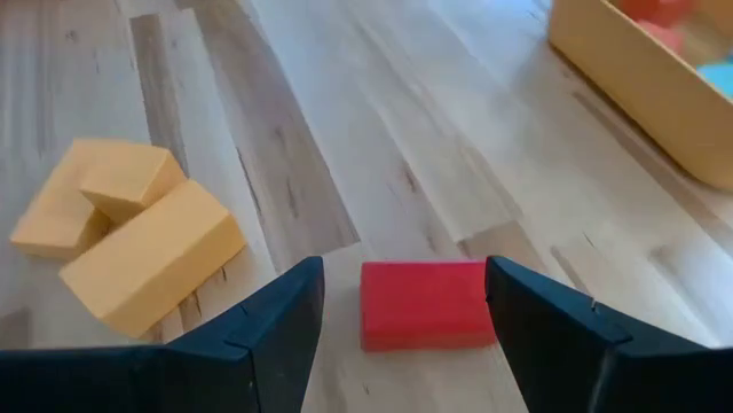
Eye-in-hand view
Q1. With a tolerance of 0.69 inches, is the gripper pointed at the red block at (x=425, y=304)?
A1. No

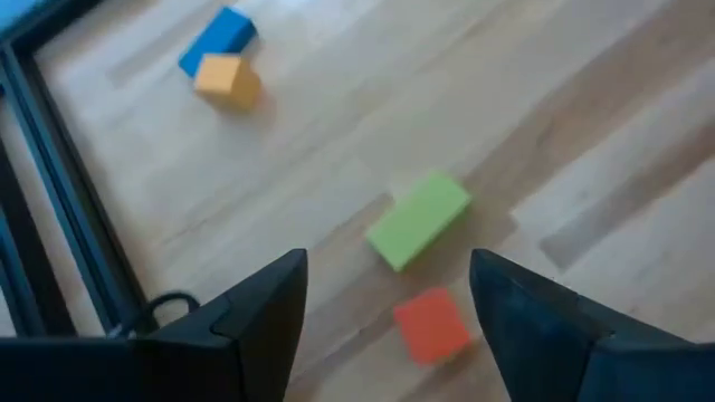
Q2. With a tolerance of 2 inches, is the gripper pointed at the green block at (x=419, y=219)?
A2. Yes

